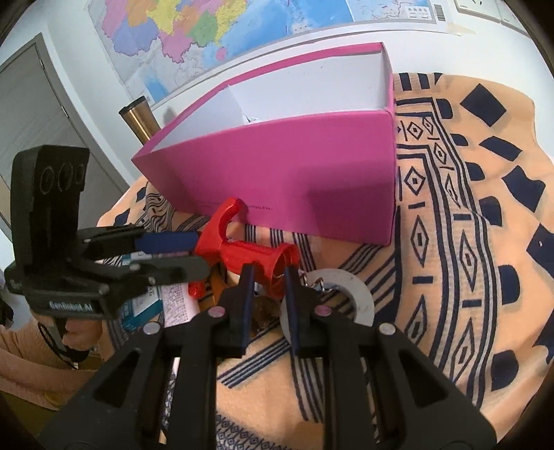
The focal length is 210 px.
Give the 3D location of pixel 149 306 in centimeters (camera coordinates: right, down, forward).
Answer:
(-11.4, 8.5, 16.7)

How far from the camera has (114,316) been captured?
0.081m

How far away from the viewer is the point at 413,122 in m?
0.221

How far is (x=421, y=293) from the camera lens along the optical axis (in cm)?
10.5

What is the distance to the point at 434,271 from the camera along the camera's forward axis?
0.360ft

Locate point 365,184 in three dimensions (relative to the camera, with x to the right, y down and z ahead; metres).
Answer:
(0.053, -0.018, 0.107)

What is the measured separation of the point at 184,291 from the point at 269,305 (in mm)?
72

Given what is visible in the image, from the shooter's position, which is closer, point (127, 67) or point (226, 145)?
point (226, 145)

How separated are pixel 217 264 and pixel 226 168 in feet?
0.268

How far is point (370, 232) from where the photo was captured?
137mm

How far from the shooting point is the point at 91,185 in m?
1.053

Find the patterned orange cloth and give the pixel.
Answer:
(467, 242)

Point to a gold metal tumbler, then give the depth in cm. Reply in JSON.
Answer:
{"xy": [139, 118], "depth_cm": 43.6}

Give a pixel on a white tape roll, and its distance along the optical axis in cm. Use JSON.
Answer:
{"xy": [350, 294], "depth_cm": 12.0}

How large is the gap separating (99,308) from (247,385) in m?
0.104

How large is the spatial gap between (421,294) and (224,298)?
4.75 inches

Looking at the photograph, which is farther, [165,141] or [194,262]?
[165,141]

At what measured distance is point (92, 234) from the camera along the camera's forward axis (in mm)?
146

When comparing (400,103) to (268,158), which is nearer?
(268,158)

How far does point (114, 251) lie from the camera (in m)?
0.149
